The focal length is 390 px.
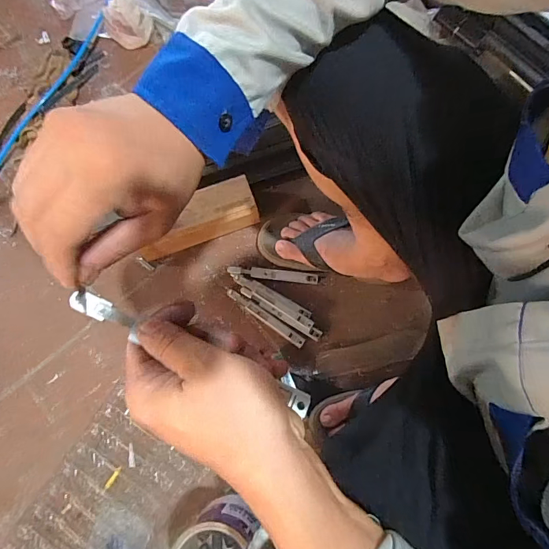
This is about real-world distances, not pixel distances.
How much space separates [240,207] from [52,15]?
2.345 feet

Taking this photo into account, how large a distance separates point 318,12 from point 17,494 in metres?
0.868

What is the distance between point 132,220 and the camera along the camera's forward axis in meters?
0.255

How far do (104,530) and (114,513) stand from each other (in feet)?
0.097

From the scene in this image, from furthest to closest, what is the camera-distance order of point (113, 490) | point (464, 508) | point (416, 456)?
point (113, 490), point (416, 456), point (464, 508)

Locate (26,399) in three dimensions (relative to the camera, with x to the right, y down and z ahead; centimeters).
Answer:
(-47.0, 23.7, 73.9)

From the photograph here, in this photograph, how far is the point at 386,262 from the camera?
67.0 centimetres

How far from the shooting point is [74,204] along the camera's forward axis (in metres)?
0.212

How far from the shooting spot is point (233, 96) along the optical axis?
26.8 cm

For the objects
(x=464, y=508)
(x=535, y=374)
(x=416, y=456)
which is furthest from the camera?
(x=416, y=456)

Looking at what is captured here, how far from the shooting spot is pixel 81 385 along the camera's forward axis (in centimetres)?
74.3

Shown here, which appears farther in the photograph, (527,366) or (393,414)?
(393,414)

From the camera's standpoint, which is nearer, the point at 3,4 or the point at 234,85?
the point at 234,85

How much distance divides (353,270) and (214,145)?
1.596ft

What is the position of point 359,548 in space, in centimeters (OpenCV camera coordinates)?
(4.9, 16.0, 22.8)

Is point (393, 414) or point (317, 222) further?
point (317, 222)

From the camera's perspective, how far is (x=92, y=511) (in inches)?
27.11

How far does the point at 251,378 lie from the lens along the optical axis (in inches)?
9.03

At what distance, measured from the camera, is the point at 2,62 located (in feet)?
2.996

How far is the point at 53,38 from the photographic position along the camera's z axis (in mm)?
934

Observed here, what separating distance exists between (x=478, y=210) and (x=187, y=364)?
0.301 metres

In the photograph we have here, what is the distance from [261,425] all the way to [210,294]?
0.578 metres

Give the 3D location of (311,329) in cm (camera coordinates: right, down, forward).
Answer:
(7.0, 10.5, 74.9)
